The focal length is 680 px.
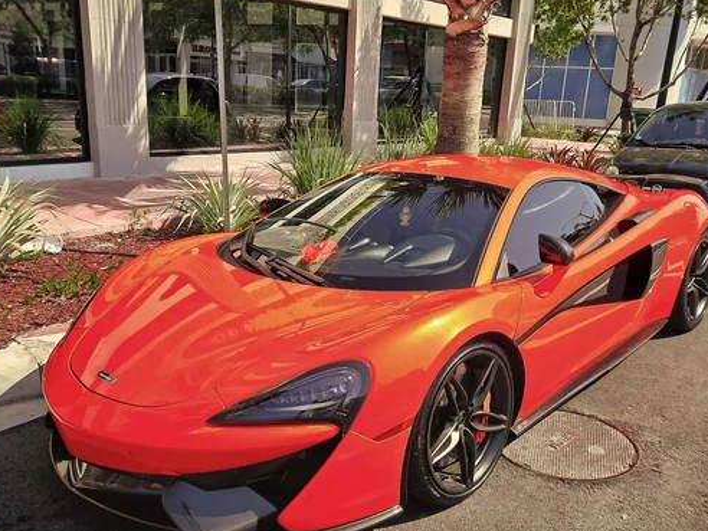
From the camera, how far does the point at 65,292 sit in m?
5.11

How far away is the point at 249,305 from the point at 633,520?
1.85 meters

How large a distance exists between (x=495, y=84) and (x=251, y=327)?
16551 mm

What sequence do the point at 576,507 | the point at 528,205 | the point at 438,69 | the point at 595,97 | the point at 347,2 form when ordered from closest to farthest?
the point at 576,507 → the point at 528,205 → the point at 347,2 → the point at 438,69 → the point at 595,97

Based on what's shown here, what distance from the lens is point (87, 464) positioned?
7.97 feet

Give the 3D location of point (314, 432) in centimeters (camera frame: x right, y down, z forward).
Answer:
(-13, 56, 226)

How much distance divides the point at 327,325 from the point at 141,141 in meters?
8.43

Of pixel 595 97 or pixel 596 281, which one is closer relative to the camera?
pixel 596 281

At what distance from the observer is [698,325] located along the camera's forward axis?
5.16 metres

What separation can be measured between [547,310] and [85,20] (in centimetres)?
840

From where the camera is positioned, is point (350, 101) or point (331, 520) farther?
point (350, 101)

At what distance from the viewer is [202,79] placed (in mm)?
11257

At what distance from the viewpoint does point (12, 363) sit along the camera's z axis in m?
4.03

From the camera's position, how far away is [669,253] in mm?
4367

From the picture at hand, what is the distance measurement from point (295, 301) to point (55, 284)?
3.05 metres

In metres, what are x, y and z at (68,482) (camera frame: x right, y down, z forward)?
(-1.03, 0.79, 2.46)

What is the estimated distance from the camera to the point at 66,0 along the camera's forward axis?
9.35 m

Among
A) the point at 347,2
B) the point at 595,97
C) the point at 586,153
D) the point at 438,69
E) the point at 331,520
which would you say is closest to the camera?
the point at 331,520

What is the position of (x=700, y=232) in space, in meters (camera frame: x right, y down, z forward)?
(2.47, -0.24, 4.80)

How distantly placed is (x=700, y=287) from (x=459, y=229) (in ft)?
9.18

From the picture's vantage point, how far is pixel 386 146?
961cm

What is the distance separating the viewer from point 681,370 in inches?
171

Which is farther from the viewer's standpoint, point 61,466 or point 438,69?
point 438,69
